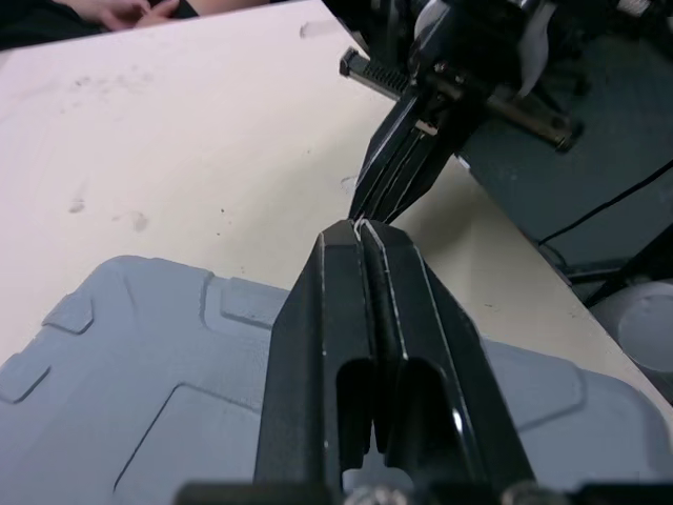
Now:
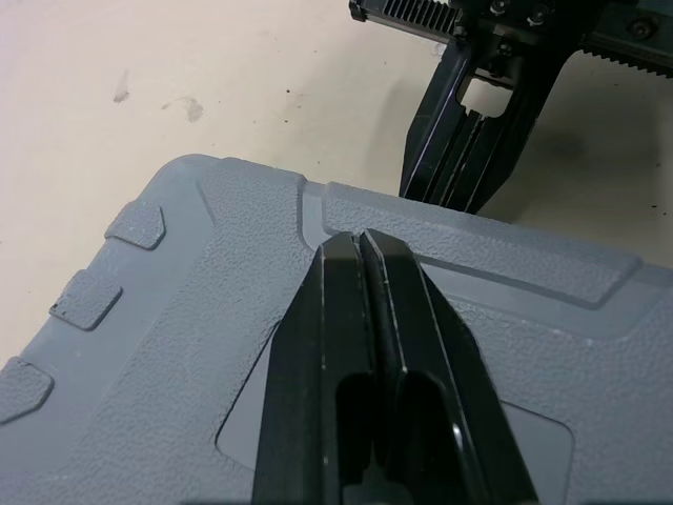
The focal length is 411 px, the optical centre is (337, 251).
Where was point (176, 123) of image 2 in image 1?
[123, 232]
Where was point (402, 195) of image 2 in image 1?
hidden
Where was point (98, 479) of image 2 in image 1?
out of view
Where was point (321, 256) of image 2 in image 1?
on the gripper
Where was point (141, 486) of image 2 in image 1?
out of view
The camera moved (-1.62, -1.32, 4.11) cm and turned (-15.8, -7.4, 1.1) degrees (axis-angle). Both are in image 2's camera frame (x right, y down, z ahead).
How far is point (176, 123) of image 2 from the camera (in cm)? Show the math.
In image 1: (123, 232)
Lens distortion: small
Corrected for the turn = (123, 232) rotated by (15.8, 7.4, -1.1) degrees = (177, 122)
Shift in x = 177 - 176 = 1 px, too small to triangulate
Depth by eye ≈ 23.6 cm
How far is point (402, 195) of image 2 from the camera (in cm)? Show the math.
In image 1: hidden, so can't triangulate
Depth by eye ≈ 13.7 cm
